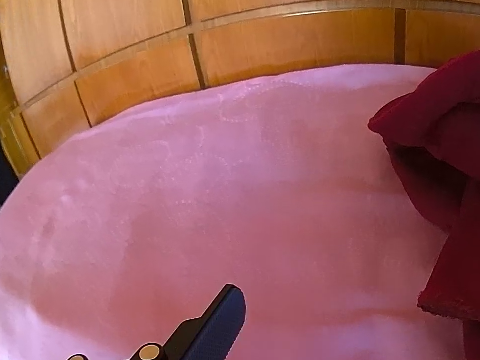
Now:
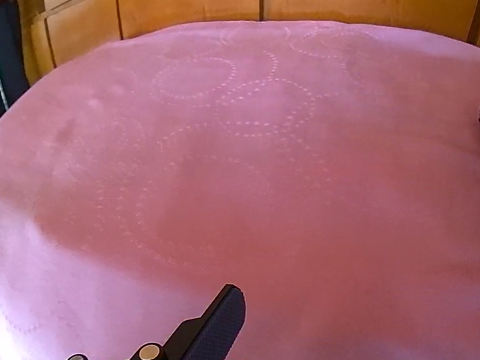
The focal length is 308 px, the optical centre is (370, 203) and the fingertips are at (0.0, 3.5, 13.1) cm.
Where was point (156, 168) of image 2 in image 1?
[112, 254]
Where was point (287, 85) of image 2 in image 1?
[208, 159]
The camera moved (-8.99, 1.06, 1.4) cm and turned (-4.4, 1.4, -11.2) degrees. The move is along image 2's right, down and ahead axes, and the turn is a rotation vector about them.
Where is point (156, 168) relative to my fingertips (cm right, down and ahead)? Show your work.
Match in image 1: (112, 254)
Lens distortion: too large to triangulate
Depth: about 19.3 cm
Right of the camera: about -16.3 cm
Down from the camera: about -2.7 cm
From the fingertips = (right, down, depth) - fingertips = (-16.3, -2.7, 19.3) - (0.0, 3.5, 13.1) = (-16.3, -6.2, 6.2) cm
Between the fingers? no
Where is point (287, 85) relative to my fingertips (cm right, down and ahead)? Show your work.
Match in image 1: (208, 159)
Lens distortion: too large to triangulate
Depth: about 29.1 cm
Right of the camera: about -8.5 cm
Down from the camera: about -12.1 cm
From the fingertips = (right, down, depth) - fingertips = (-8.5, -12.1, 29.1) - (0.0, 3.5, 13.1) = (-8.5, -15.6, 16.0) cm
Between the fingers? no
